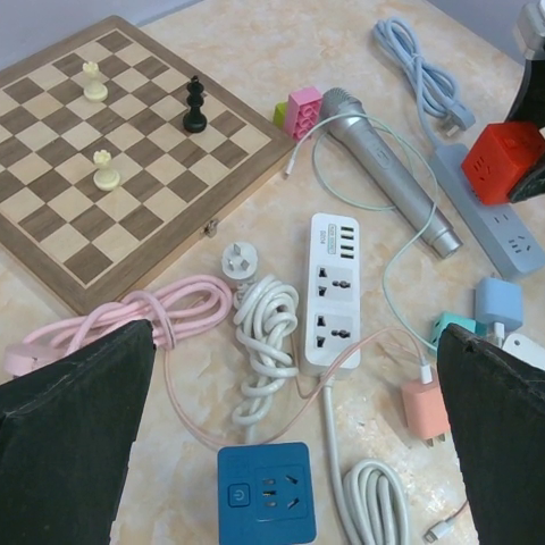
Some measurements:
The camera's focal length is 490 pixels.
[request] If this photo were flipped horizontally, which side would the orange plug adapter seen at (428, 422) be on, left or right?
[A] right [B] left
[reply] B
[request] If the orange plug adapter is dragged toward the white power strip seen at (330, 318), which side of the orange plug adapter trails, left or right?
[A] right [B] left
[reply] A
[request] If the robot collected items in top-down order as shown in the photo, which of the orange plug adapter or the white power strip seen at (330, 318) would be collected earlier?
[A] the orange plug adapter [B] the white power strip
[reply] B
